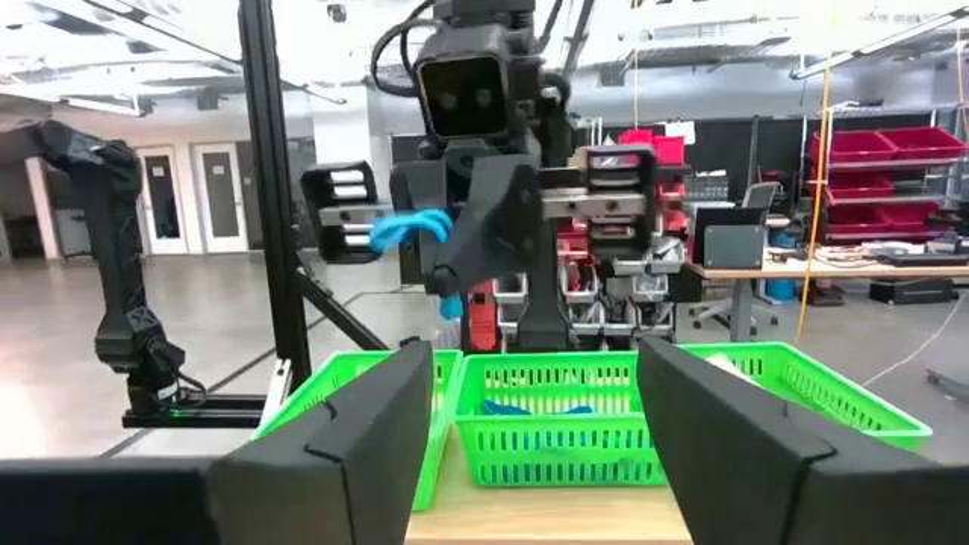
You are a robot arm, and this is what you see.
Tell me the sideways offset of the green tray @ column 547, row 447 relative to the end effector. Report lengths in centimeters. right: 2.7 centimeters
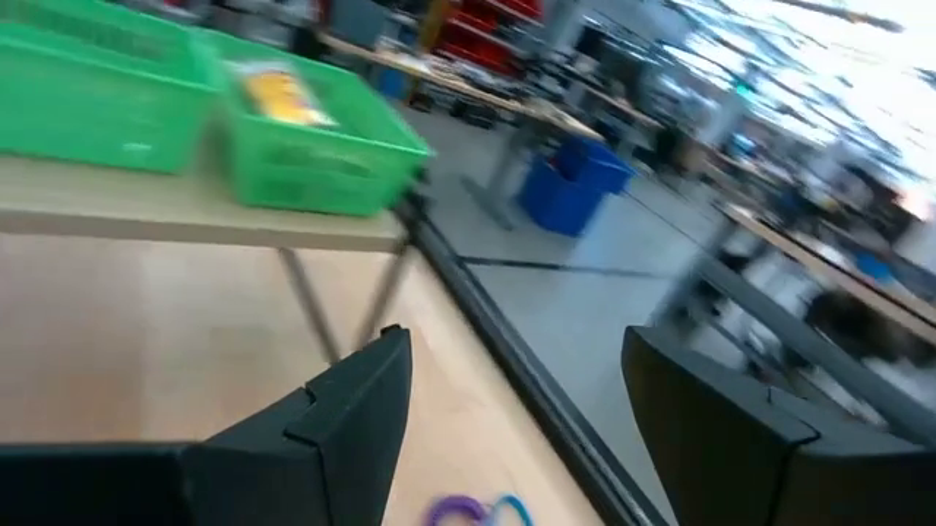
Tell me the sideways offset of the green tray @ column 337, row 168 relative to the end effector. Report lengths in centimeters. left: 8.9 centimeters
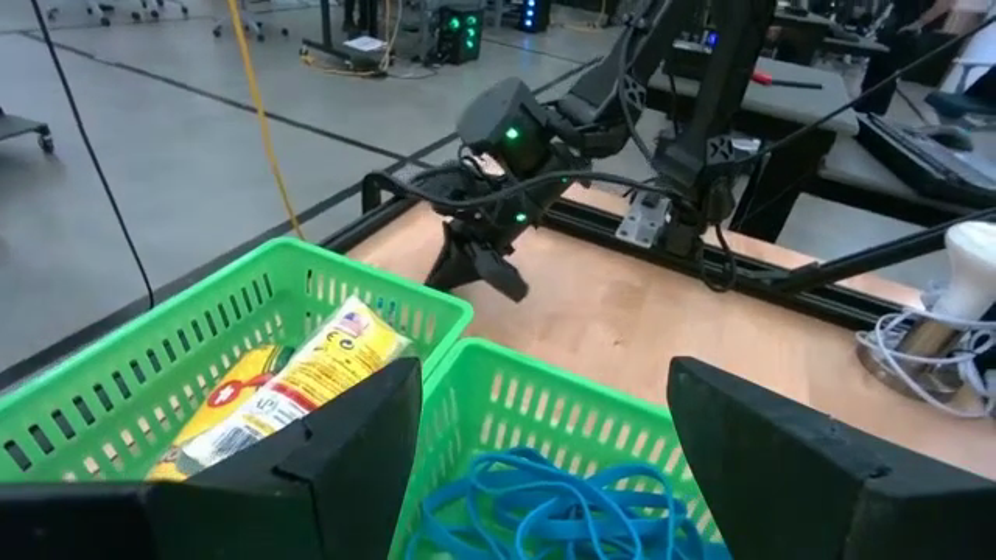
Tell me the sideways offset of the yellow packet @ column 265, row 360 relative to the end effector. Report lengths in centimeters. left: 11.6 centimeters
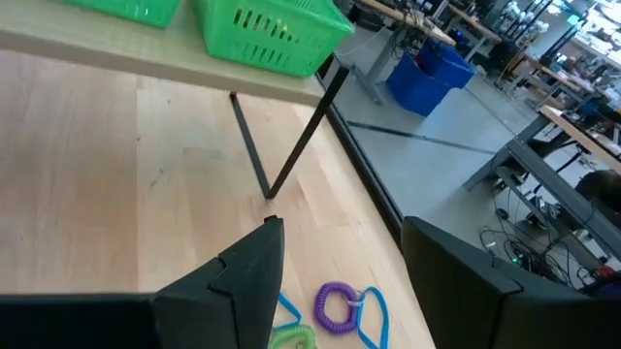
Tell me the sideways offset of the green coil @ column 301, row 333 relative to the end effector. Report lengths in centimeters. left: 2.0 centimeters
